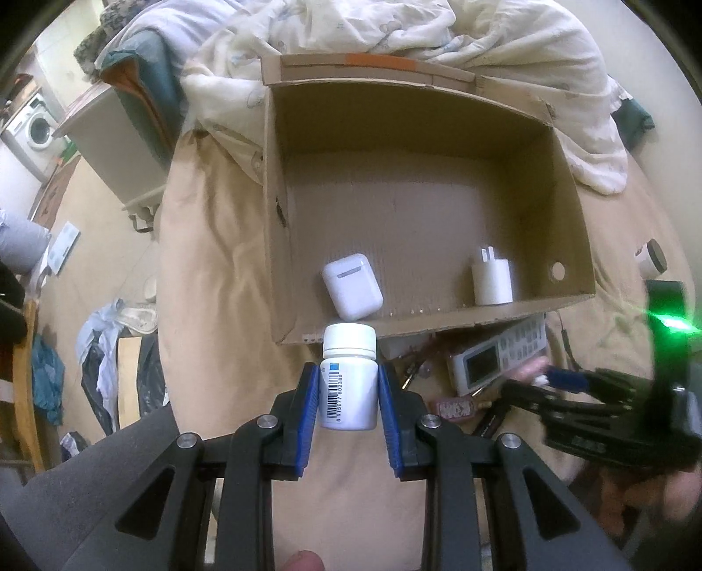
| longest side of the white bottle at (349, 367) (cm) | 4.6 |
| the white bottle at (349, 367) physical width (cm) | 2.4 |
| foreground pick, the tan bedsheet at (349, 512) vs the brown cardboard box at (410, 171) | tan bedsheet |
